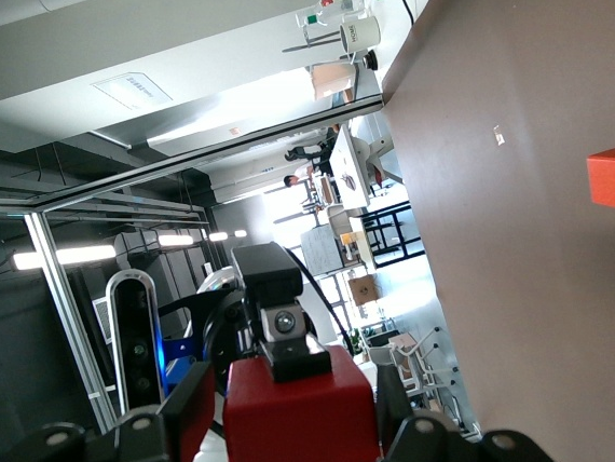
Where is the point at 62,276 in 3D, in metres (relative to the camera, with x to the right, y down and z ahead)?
(-0.786, 0.147, 1.361)

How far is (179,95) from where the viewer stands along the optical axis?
3010mm

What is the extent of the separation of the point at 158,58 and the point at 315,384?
2.694 meters

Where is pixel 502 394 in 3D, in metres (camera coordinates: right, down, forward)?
(0.480, 0.403, 1.003)

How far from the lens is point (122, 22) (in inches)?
93.16

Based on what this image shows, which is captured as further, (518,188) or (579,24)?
(518,188)

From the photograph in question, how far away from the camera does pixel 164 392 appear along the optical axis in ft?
0.875

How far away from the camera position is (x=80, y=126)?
10.053ft

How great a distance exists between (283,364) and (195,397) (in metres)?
0.031

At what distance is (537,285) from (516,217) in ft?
0.385

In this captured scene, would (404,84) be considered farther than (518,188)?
Yes

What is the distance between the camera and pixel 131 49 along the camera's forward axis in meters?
2.391

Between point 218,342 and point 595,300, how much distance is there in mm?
512

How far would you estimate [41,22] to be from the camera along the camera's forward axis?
236.9 centimetres

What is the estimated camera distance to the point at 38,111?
268.3 cm

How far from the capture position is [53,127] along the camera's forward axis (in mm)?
2962

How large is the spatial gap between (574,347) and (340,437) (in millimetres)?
627

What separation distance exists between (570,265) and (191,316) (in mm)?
521

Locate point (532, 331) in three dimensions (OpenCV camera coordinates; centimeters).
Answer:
(40.9, 18.3, 73.7)

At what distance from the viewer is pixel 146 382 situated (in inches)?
10.36

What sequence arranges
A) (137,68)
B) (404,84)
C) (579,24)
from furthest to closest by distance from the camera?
(137,68), (404,84), (579,24)

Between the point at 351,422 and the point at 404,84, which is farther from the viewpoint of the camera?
the point at 404,84

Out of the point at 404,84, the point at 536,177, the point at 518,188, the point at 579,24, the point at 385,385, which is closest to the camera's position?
the point at 385,385
